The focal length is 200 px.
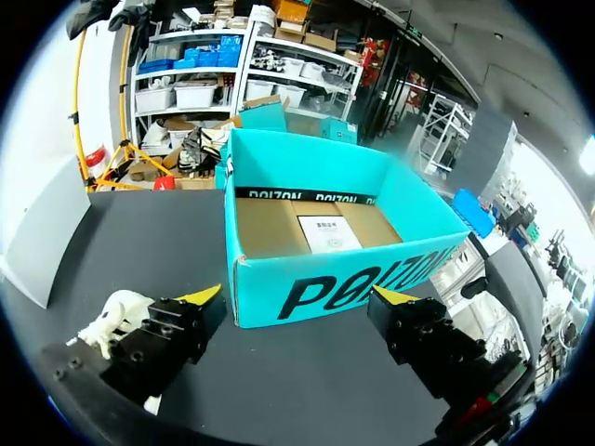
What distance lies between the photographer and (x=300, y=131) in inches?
81.25

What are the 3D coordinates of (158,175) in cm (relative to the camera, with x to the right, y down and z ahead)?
(-134.7, -44.2, 149.2)

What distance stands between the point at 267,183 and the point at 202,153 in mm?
1275

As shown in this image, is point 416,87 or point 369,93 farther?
point 416,87

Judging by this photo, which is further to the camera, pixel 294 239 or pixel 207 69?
pixel 207 69

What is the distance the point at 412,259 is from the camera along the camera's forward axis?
0.21 meters

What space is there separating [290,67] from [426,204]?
75.10 inches

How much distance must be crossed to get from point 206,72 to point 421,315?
2.28m

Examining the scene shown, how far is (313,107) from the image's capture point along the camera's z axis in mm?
1900

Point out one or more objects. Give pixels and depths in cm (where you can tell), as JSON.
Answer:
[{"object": "shoebox wall", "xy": [42, 243]}, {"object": "teal cardboard box", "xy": [325, 233], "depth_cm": 39.6}, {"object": "shoe", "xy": [114, 323]}]

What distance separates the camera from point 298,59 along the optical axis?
4.796ft

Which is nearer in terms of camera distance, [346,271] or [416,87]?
[346,271]

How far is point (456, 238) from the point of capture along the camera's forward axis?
238mm

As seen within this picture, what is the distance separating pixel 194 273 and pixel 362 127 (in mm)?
2323

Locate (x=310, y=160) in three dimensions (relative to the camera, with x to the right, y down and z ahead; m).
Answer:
(0.024, -0.128, 0.398)

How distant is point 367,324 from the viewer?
26.4cm

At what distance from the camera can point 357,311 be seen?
0.28 m

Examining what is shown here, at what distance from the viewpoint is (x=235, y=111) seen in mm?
1678
